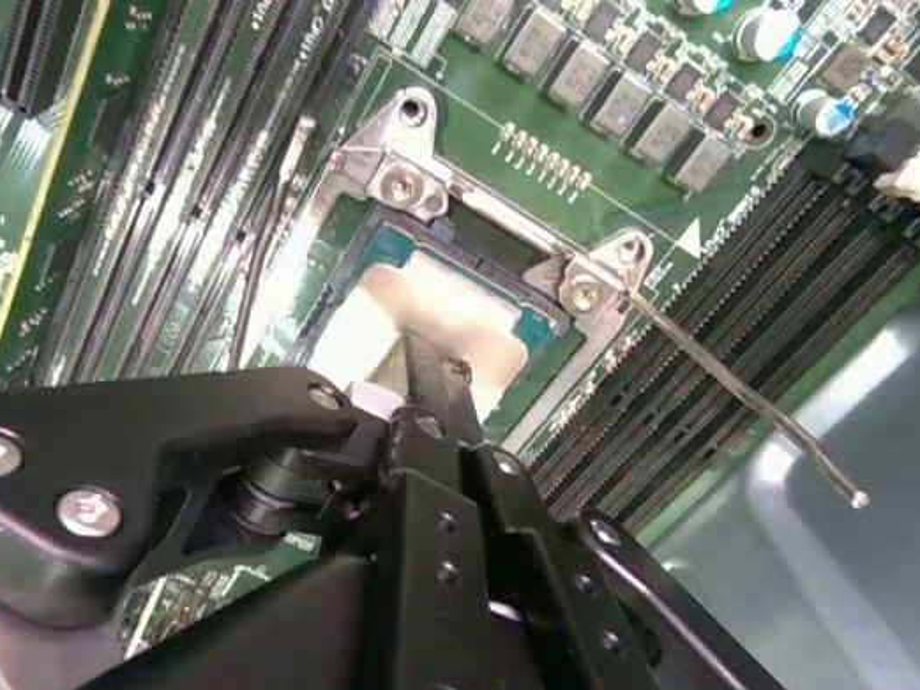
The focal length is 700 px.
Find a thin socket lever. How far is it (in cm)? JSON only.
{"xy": [638, 300], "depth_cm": 15.3}
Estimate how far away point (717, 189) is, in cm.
14.8
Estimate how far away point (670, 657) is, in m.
0.102
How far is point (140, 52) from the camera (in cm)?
12.8
